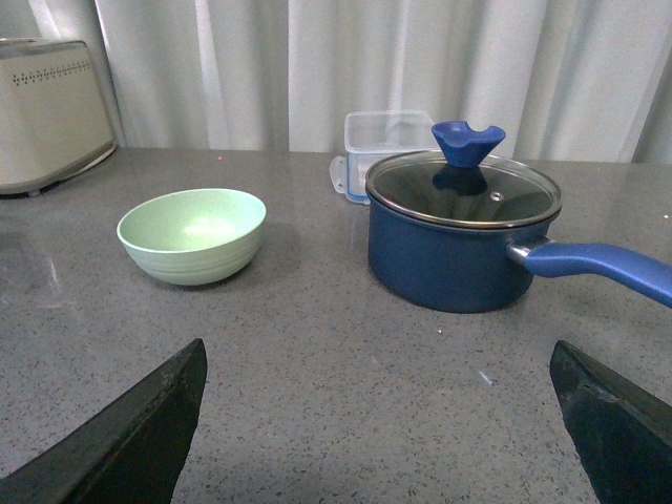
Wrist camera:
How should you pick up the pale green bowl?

Grip it gently by the rim and keep it steady so that it doesn't tip or slip.

How far away does pixel [432, 465] sit from the point where this was shot? (Unit: cm) Number only.

23.2

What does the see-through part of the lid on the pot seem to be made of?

Clear glass

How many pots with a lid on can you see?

There is one pot with a lid on.

how about pixel [274, 184], is it farther than 25 cm from the camera

yes

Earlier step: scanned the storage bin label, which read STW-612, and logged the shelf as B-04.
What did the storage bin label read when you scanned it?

STW-612

I want to know how far the green bowl at pixel [191, 234] is from the camera. (Unit: cm) Number only.

43.3

Pixel [43, 139] — depth? (Unit: cm) Number only.

55.6

